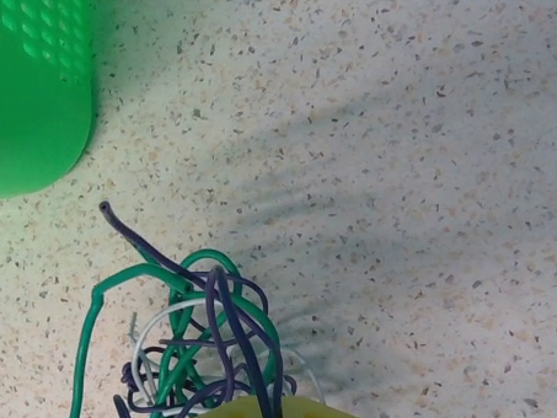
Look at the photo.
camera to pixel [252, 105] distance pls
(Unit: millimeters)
Maybe 203 mm.
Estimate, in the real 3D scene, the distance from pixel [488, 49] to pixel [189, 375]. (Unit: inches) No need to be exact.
6 in or so.
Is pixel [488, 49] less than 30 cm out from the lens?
Yep.
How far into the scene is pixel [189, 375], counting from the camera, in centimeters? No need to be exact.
That's 18 cm.
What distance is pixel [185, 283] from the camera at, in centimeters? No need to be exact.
Maybe 18 cm.
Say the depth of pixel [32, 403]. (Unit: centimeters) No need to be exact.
About 21 cm from the camera.
